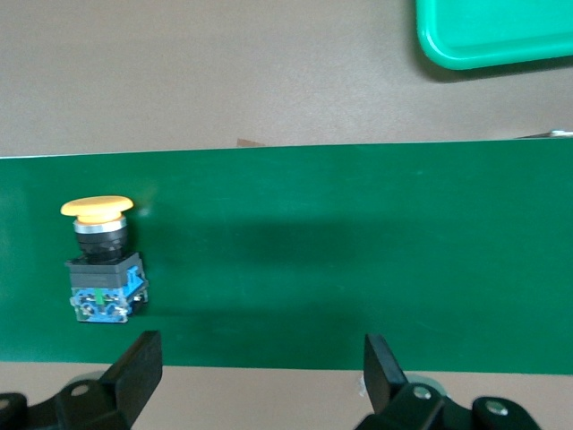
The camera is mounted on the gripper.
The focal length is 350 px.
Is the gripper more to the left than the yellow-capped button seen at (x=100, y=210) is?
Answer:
No.
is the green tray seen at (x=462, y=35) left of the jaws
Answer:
No.
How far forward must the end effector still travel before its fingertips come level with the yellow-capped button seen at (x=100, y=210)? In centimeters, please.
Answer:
4.9 centimeters.
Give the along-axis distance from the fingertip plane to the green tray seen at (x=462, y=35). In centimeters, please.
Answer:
11.6 centimeters.
